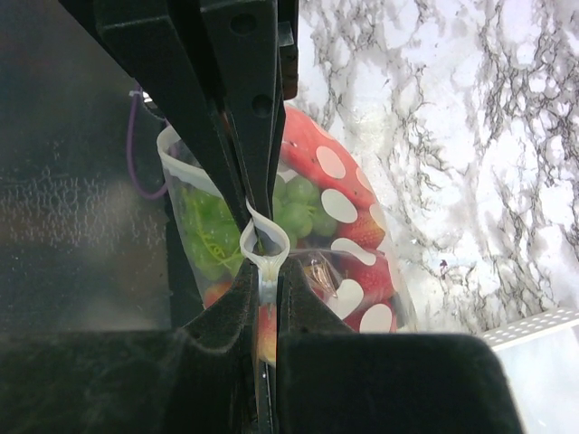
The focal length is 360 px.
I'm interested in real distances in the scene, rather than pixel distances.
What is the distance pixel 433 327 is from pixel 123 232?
1.434ft

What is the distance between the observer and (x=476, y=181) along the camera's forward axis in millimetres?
456

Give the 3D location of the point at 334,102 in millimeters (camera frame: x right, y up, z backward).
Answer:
(58, 161, -488)

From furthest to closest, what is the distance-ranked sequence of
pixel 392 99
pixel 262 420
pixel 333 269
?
pixel 392 99 → pixel 333 269 → pixel 262 420

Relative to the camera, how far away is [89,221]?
19.98 inches

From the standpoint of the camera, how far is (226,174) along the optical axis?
0.149 m

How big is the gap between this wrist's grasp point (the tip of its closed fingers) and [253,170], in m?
0.042

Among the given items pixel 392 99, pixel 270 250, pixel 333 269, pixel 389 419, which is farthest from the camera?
pixel 392 99

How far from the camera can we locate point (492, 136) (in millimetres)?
460

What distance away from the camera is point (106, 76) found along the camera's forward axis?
52.7 centimetres

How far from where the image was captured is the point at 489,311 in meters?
0.438

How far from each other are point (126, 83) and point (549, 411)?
709 mm

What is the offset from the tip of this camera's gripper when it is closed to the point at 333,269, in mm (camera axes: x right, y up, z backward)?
(29, -9, -56)

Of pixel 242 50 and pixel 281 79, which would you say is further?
pixel 281 79

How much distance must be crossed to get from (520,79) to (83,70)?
2.050 ft

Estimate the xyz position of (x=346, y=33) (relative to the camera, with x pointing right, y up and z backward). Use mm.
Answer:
(76, 262, -497)

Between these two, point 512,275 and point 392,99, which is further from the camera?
point 392,99

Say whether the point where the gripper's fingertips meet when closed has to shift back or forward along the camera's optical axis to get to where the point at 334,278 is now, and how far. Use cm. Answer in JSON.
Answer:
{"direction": "forward", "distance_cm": 5.3}

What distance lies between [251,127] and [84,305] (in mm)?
480

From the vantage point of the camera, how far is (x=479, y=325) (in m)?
0.438

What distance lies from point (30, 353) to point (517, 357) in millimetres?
521

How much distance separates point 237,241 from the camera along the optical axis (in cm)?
21.8

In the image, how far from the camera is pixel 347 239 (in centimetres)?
22.8

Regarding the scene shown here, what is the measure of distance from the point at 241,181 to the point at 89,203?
1.465 ft

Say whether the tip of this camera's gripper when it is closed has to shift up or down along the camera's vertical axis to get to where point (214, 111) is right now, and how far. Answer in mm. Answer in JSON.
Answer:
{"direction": "up", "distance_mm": 60}

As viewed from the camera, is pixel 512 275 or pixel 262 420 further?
pixel 512 275

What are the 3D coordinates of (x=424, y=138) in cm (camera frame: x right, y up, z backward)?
(17.6, 10.7, -46.9)
